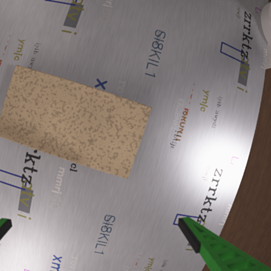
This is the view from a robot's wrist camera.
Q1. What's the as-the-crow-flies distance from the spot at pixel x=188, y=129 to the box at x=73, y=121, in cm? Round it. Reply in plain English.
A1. Straight-line distance, the spot at pixel x=188, y=129 to the box at x=73, y=121: 12 cm.

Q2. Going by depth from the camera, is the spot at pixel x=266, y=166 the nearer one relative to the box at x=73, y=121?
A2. Nope

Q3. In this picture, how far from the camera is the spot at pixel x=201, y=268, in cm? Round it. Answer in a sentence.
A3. In this image, the depth of the spot at pixel x=201, y=268 is roughly 25 cm.

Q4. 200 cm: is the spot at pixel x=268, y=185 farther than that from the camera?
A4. Nope

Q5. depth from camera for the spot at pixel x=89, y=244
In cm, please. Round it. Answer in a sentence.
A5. The camera sees the spot at pixel x=89, y=244 at a depth of 22 cm.

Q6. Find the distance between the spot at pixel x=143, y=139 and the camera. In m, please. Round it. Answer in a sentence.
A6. Measured from the camera, the spot at pixel x=143, y=139 is 0.22 m away.

